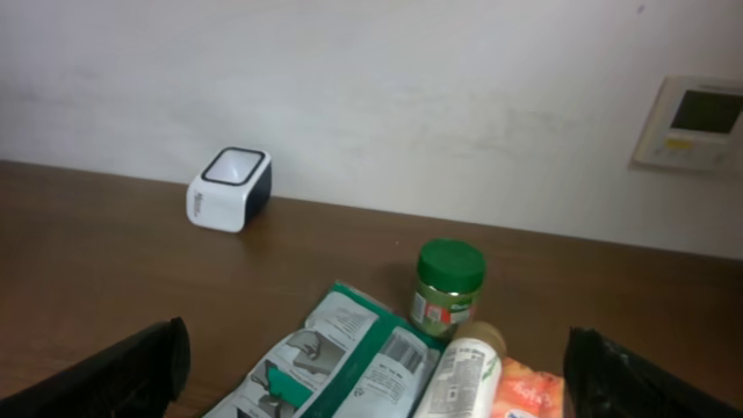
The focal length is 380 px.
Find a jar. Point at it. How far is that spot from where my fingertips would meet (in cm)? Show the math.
Where the fingertips would meet: at (367, 346), depth ~ 9.5 cm
Jar: at (449, 260), depth ~ 36.5 cm
Forward = object depth - fingertip depth = 36.5 - 9.5 = 27.0 cm
Right of the fingertips ~ 7.9 cm
Down from the fingertips ~ 1.7 cm
Straight-line distance = sqrt(forward**2 + right**2 + down**2) = sqrt(27.0**2 + 7.9**2 + 1.7**2) = 28.2 cm
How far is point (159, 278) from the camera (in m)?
0.433
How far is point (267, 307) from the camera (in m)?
0.408
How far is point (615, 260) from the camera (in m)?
0.570
